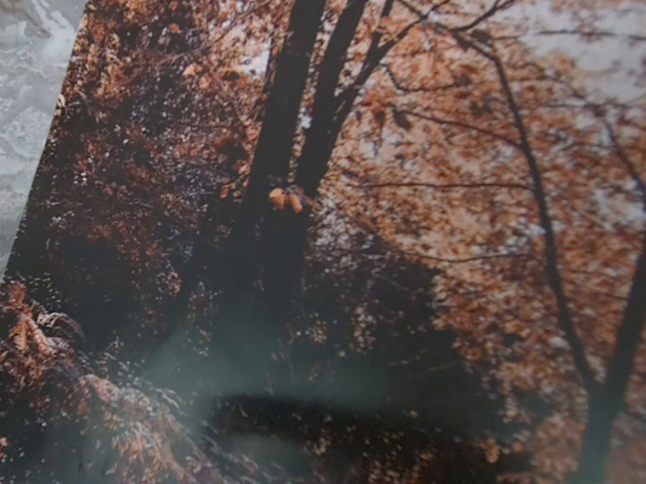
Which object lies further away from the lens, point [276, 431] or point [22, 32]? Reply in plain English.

As for point [276, 431] and point [22, 32], the farther away is point [22, 32].

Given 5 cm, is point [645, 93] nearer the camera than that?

no

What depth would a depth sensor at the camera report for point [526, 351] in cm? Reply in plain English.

The depth at point [526, 351] is 12.4 cm.

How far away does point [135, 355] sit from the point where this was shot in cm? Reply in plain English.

In camera coordinates, point [135, 355] has a depth of 13.7 cm.

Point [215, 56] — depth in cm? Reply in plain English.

Measured from the camera, point [215, 56] is 14.6 cm away.

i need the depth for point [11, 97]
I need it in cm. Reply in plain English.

The camera's distance to point [11, 97] comes out to 16.3 cm.

